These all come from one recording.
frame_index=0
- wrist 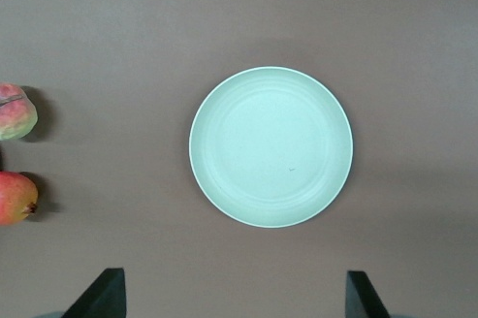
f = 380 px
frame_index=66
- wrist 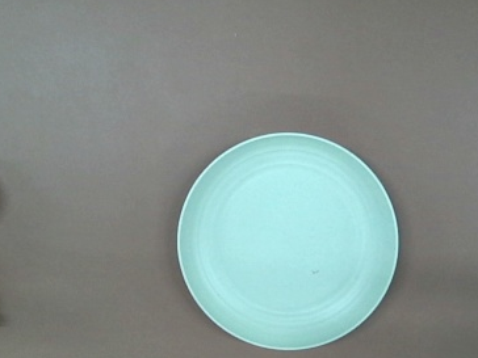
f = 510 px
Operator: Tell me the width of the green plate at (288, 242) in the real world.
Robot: 23.0cm
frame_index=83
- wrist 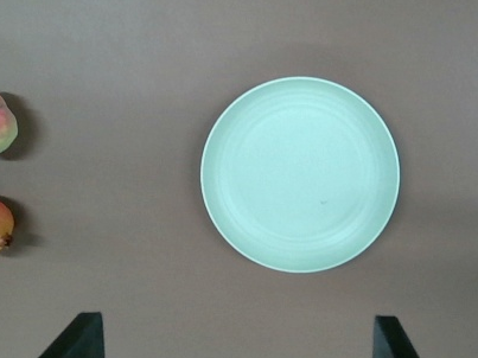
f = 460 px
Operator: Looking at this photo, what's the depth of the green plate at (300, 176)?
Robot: 54.7cm
